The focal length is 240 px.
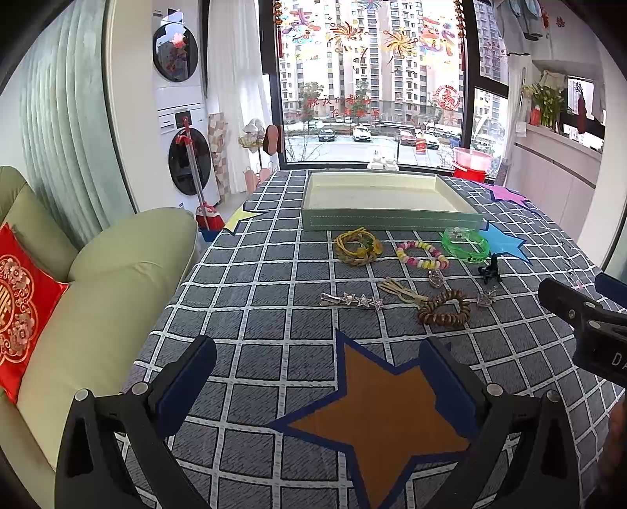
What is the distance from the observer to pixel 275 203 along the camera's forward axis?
0.438 meters

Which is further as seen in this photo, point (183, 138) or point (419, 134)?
point (419, 134)

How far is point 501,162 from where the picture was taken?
62.51 inches

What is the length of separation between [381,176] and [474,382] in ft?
1.596

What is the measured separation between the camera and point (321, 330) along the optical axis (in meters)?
0.208

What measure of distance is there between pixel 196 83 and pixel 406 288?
1948 mm

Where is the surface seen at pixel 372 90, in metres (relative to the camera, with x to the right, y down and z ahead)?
(0.487, -1.542, 1.648)

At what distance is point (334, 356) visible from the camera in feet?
0.615

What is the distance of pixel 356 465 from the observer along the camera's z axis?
116 mm

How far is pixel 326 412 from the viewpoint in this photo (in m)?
0.149

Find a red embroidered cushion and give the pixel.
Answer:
(24,305)

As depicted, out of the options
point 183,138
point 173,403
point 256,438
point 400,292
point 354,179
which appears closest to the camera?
point 173,403

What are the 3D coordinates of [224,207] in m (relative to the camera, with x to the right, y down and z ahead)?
(-0.745, -0.492, 1.833)

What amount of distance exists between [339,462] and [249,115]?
222.9 cm

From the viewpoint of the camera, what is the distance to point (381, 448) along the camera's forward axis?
12.4cm

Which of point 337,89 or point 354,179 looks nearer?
point 354,179

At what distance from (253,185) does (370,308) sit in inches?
73.99

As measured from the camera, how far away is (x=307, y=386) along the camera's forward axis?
0.167 metres
